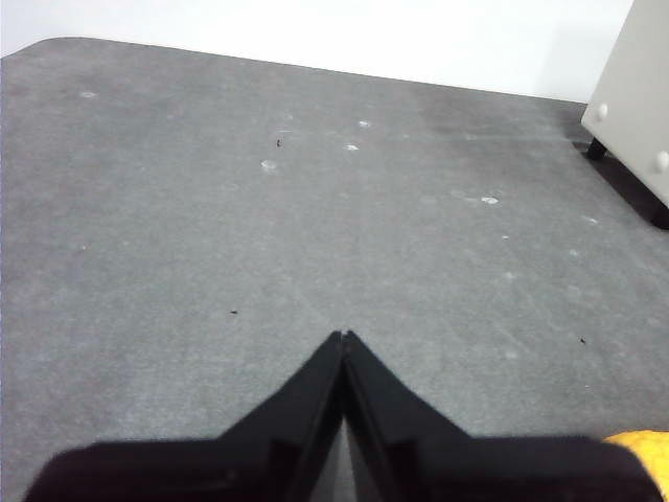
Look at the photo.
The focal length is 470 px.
**What is the distance between the camera and the spot at pixel 558,155? Measure in centimetres. Format: JSON**
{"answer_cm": 54.9}

**How far from the spot at pixel 407,415 is the open table at pixel 209,230? Measure in centimetres. Format: JSON**
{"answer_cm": 28.4}

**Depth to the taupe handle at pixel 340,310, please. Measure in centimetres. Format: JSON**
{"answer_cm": null}

